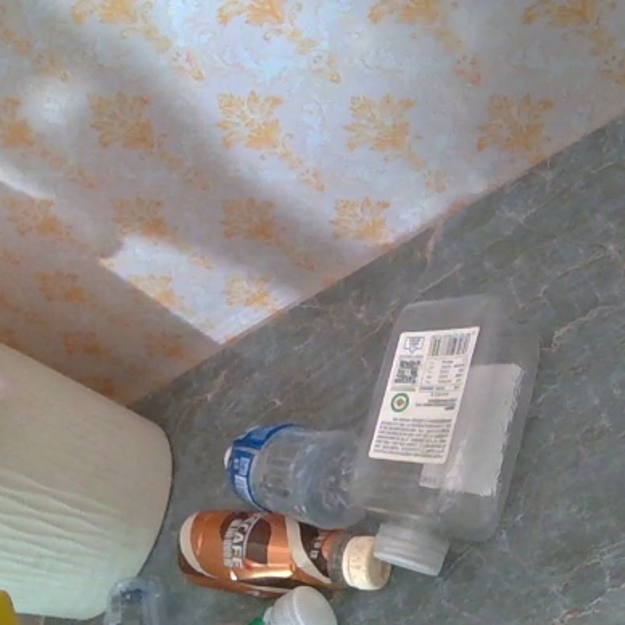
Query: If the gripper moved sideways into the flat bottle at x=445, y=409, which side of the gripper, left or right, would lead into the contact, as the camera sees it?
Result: right
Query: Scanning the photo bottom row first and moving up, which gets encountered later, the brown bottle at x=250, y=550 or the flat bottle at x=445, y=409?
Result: the flat bottle
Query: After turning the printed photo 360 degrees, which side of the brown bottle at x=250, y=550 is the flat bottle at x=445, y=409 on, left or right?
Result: right
